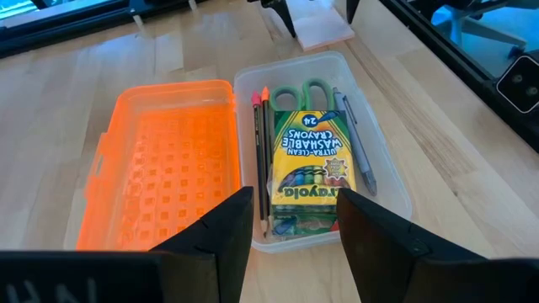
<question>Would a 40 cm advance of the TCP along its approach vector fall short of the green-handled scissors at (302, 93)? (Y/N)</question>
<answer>N.</answer>
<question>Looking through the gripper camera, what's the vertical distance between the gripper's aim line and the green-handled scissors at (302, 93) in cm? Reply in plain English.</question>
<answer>Shift 1.1 cm up to line up.</answer>
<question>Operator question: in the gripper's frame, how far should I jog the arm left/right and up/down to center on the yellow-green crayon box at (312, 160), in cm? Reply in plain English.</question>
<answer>It's 2.5 cm right and 3.2 cm down.</answer>
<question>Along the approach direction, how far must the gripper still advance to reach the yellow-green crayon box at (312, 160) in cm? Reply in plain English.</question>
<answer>Something like 12.8 cm.</answer>
